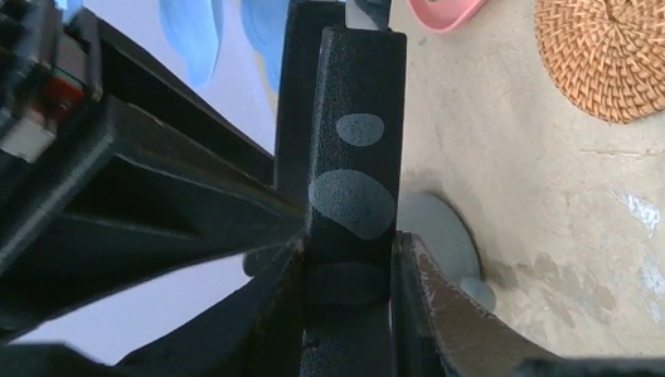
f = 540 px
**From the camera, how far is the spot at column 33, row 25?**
140mm

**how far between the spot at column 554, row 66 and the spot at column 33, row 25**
242mm

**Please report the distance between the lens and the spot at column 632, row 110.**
244mm

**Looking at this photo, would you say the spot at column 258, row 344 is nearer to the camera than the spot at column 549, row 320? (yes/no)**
yes

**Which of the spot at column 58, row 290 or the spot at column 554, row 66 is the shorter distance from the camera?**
the spot at column 58, row 290

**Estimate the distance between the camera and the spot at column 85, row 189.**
141mm

